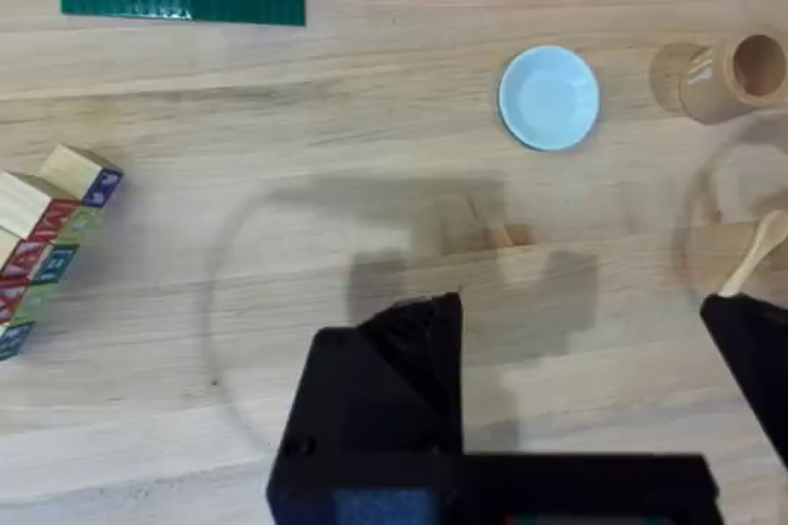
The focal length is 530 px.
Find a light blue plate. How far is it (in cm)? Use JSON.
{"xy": [550, 99], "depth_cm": 41.6}
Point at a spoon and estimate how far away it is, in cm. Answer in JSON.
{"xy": [753, 250], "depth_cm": 44.7}
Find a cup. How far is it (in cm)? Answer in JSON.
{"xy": [737, 73], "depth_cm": 41.6}
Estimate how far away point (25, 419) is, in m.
0.375
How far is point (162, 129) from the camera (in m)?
0.380
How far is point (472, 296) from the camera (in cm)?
41.8
